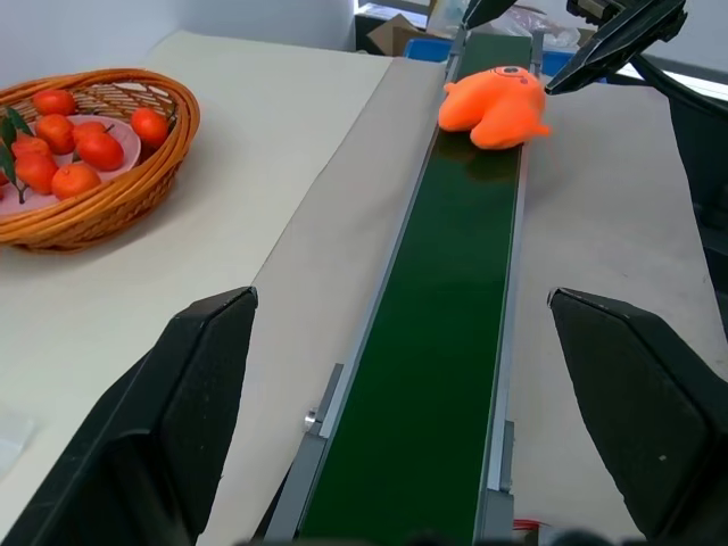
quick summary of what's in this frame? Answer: A green conveyor carries a soft orange toy between the dark gripper fingers, with a wicker basket of orange-red fruit on the table to the left and another black gripper near the far end.
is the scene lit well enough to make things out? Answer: Yes, it's brightly and fairly evenly lit, and the main objects are easy to see.
What is the direct line distance between the belt at 443,342 and pixel 675,205? Answer: distance from the belt at 443,342 to pixel 675,205 is roughly 0.331 meters
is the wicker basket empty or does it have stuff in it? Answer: It has several orange-red fruits in it, some with green leaves.
What is the range offset of the belt at 443,342 behind pixel 179,319? Answer: The belt at 443,342 is farther from the camera than pixel 179,319 by 0.183 meters.
0.6 meters — is pixel 479,16 closer than that to the camera? Reply YES or NO. Answer: YES
Depth estimate for pixel 675,205, please. Answer: In camera coordinates, pixel 675,205 has a depth of 0.435 meters.
